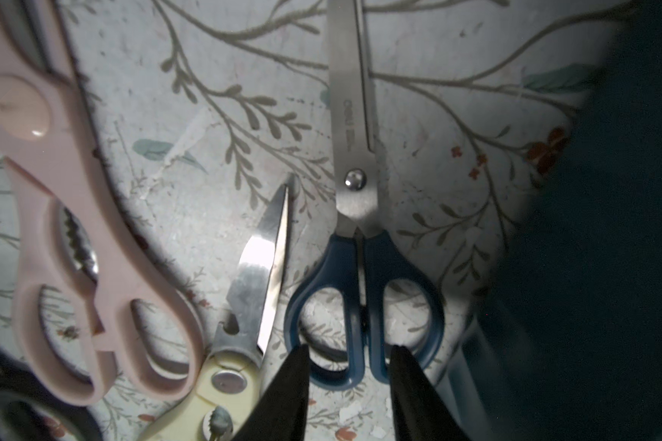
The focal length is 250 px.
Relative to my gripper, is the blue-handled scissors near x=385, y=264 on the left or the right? That's right.
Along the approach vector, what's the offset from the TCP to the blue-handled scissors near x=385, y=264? 1.8 cm forward.
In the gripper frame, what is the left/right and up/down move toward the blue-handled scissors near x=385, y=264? It's 1.2 cm right and 2.7 cm up in the gripper's frame.
